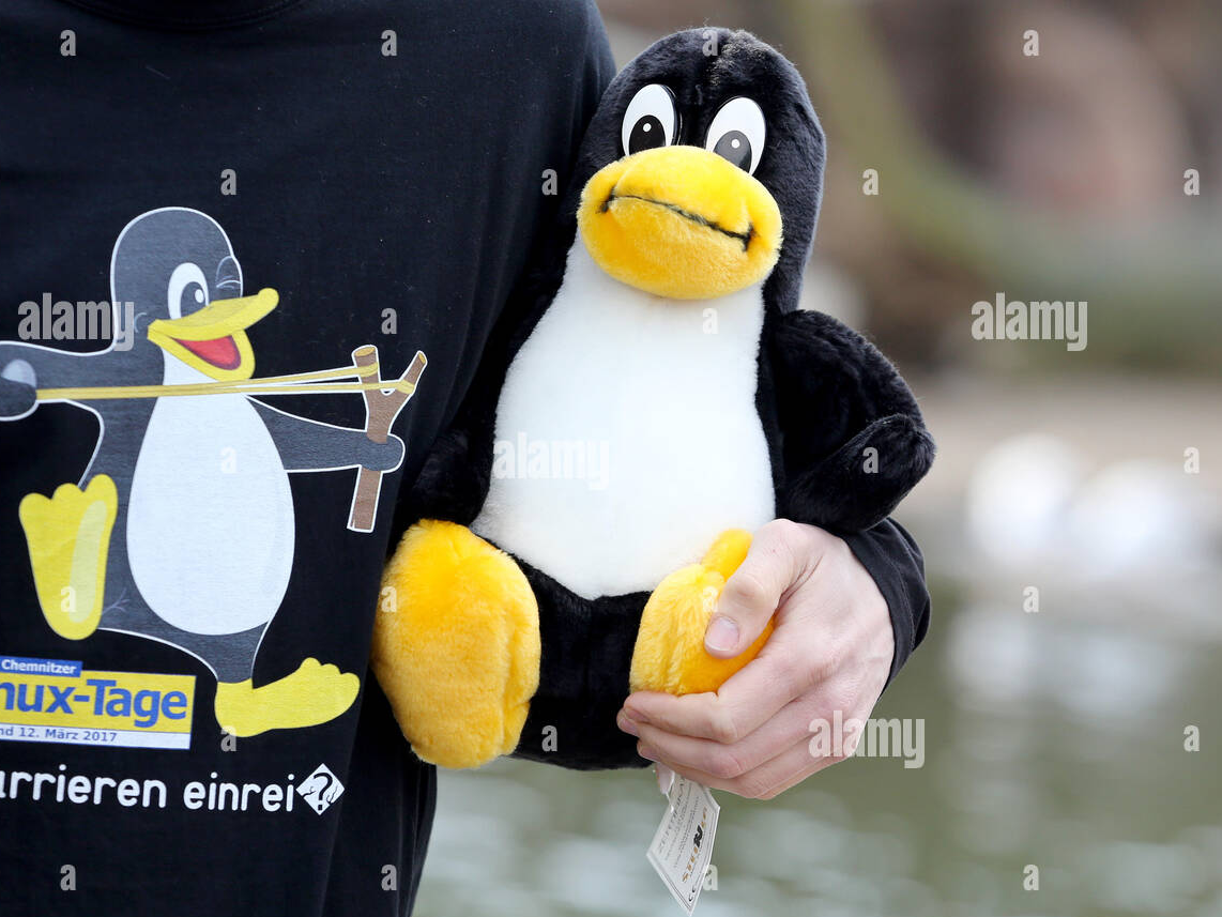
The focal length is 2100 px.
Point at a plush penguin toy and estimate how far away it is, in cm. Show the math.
Pixel: (640, 417)
Endpoints: (479, 763), (796, 73)
Size in the image = sqrt((796 - 479)^2 + (763 - 73)^2) = 759 px
Real size ≈ 33.3 cm
Depth = focal length * real size / size in the image = 2100 * 33.3 / 759 = 92.1 cm
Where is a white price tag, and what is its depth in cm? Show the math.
Pixel: (685, 841)
Endpoints: (686, 913), (690, 781)
Size in the image = sqrt((690 - 686)^2 + (913 - 781)^2) = 132 px
Real size ≈ 5.9 cm
Depth = focal length * real size / size in the image = 2100 * 5.9 / 132 = 93.9 cm
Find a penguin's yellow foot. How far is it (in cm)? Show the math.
Pixel: (455, 644)
Endpoints: (441, 522), (469, 764)
Size in the image = sqrt((469 - 441)^2 + (764 - 522)^2) = 244 px
Real size ≈ 10.4 cm
Depth = focal length * real size / size in the image = 2100 * 10.4 / 244 = 89.5 cm
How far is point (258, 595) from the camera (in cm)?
88.1
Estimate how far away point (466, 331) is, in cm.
91.9
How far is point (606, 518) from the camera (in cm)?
91.6
